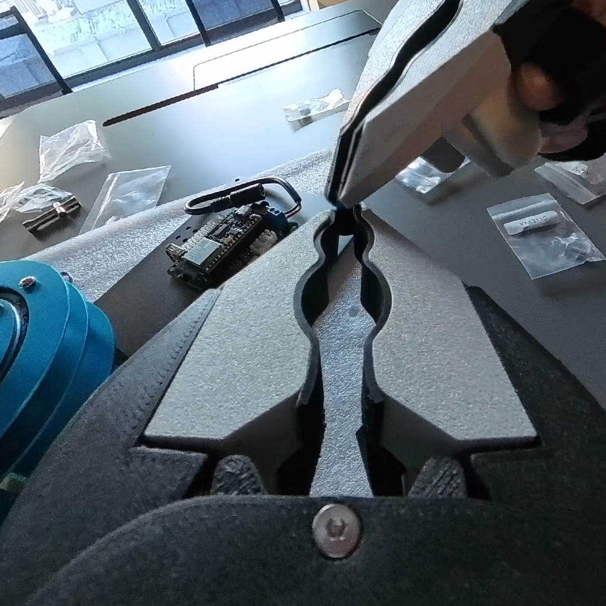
Query: is the spot at [188, 86] behind the spot at [229, 144] depth-wise
Result: yes
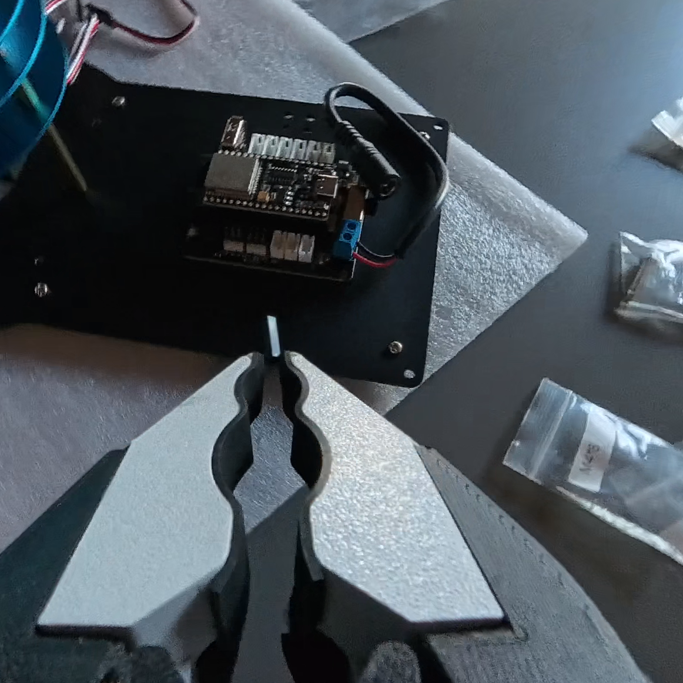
Query: is the spot at [314, 233] behind the spot at [253, 42] depth-wise
Result: no
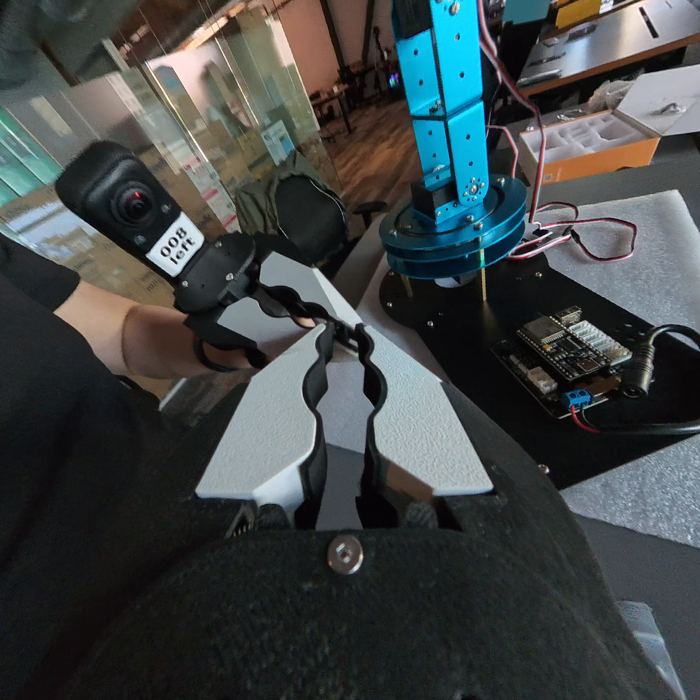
Query: is the spot at [194, 78] behind the spot at [22, 36] depth-wise
Result: no
